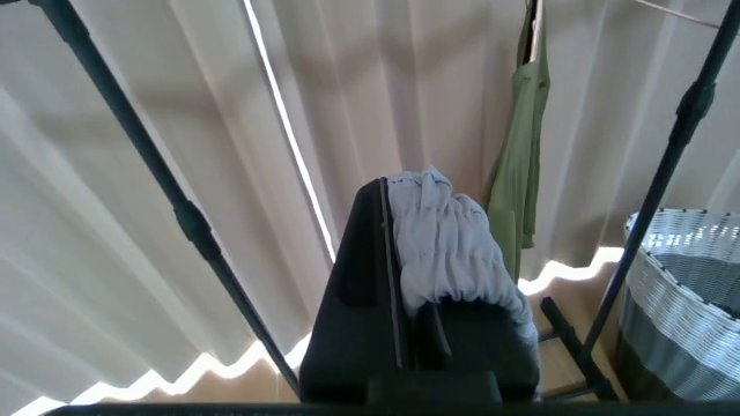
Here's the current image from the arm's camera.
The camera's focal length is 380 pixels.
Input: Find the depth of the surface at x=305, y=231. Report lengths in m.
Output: Around 0.893 metres.
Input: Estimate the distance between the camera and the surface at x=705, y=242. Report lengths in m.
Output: Around 0.852 metres.
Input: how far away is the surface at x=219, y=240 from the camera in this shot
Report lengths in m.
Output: Around 0.830 metres.
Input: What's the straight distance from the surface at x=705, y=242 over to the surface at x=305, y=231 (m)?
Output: Around 0.917 metres.
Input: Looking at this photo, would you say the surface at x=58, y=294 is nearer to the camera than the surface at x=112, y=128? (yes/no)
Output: No.
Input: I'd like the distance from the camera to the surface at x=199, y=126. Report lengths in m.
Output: Around 0.704 metres.
